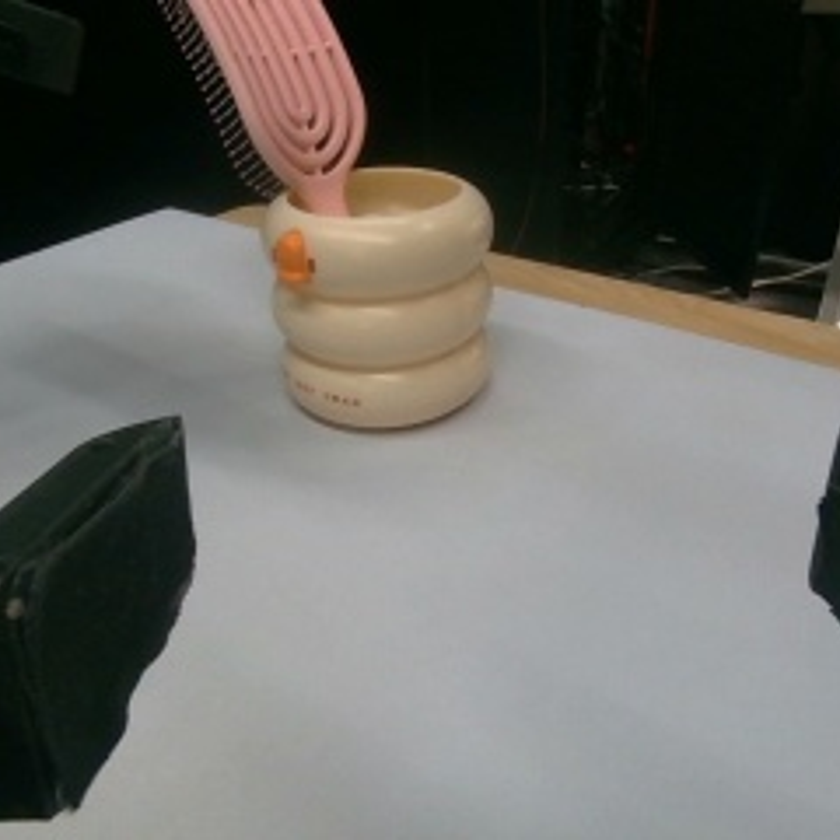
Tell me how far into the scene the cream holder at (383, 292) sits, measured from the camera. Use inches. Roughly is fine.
around 12 in
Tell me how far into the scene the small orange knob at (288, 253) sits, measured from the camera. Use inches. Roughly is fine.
around 12 in
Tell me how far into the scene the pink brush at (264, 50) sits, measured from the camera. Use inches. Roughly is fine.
around 13 in
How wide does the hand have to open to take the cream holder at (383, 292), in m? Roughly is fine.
around 0.09 m
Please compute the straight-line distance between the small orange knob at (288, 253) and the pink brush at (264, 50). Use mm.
around 90 mm
